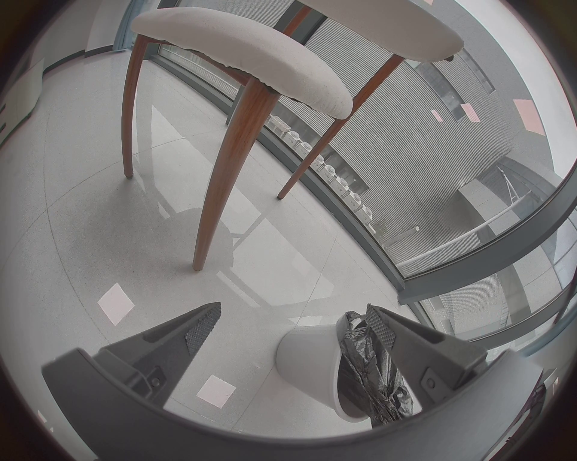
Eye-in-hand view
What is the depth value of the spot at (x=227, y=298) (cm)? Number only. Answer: 37
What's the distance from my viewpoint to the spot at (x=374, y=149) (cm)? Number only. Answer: 72
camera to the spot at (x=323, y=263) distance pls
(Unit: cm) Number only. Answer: 62
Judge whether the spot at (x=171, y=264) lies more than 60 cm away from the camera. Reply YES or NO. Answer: NO
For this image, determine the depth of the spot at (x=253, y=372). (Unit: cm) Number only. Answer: 31
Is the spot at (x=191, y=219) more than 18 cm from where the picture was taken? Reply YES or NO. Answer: YES
